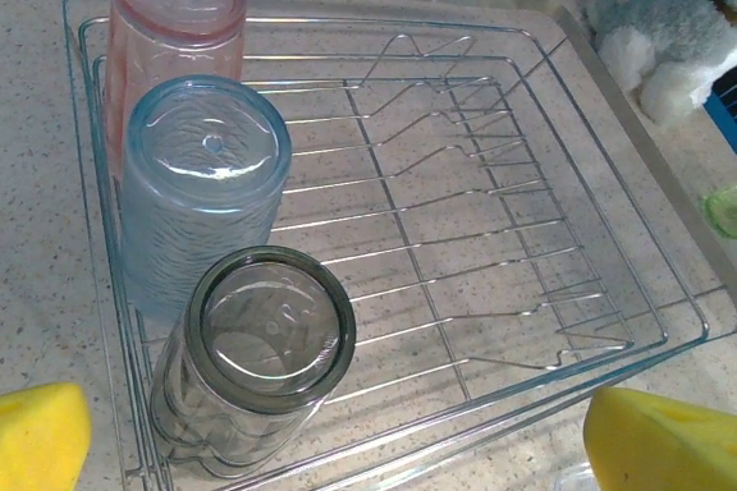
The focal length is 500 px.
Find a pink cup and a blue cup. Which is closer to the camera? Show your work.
Pink cup: at (178, 5), depth: about 22.3 cm
Blue cup: at (204, 164), depth: about 19.3 cm
Comparison: 19.3 < 22.3
Closer: blue cup
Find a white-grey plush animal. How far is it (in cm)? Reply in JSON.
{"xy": [673, 40], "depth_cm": 54.6}
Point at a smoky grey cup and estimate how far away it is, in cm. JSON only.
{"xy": [262, 336], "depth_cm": 17.2}
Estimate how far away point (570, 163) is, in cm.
50.1
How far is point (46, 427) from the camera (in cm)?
8.1
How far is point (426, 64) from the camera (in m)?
0.517
